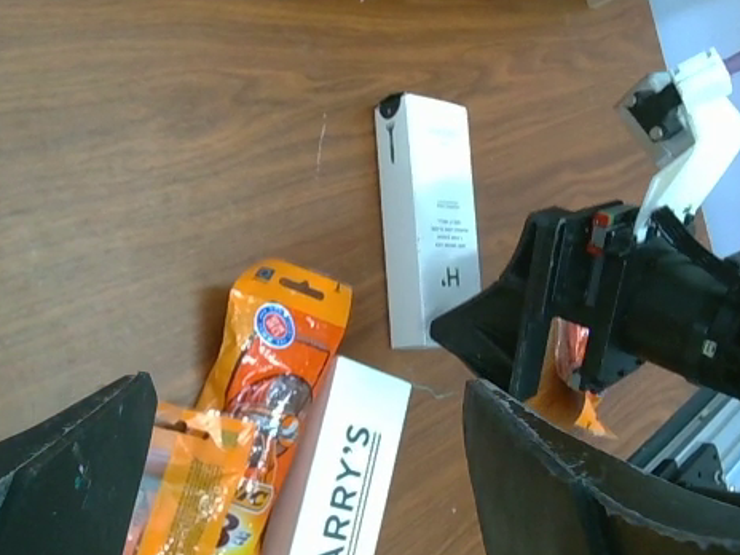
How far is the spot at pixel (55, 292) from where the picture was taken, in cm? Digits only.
28.9
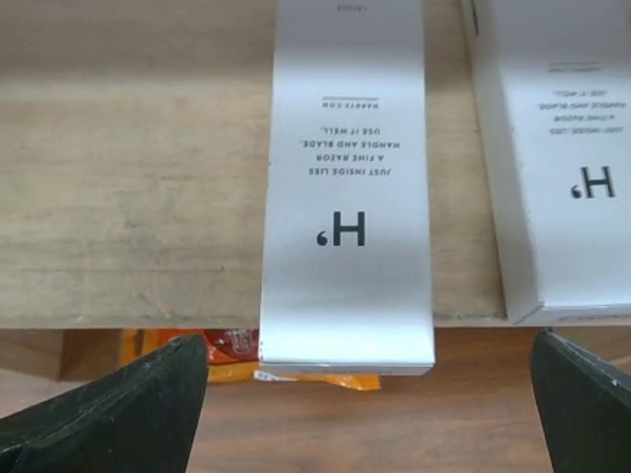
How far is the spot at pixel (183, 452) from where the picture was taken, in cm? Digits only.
13.1
